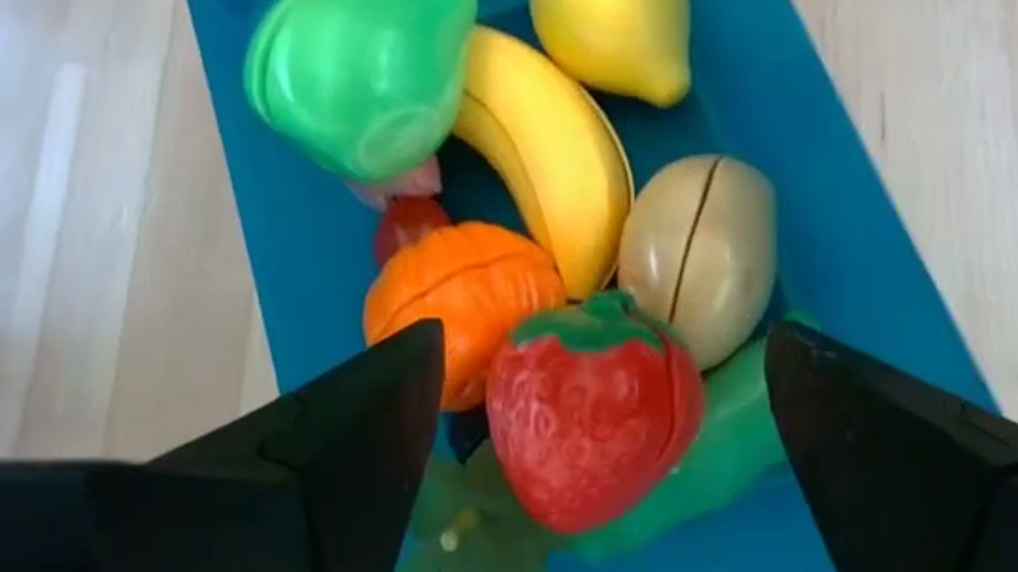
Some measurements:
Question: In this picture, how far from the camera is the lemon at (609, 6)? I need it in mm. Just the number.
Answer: 156

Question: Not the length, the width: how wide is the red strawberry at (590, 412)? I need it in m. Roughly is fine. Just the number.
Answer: 0.04

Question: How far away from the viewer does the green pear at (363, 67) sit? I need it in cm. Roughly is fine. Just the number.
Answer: 13

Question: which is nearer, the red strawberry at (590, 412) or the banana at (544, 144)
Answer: red strawberry

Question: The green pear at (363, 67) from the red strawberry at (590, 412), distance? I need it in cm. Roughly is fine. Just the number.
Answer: 9

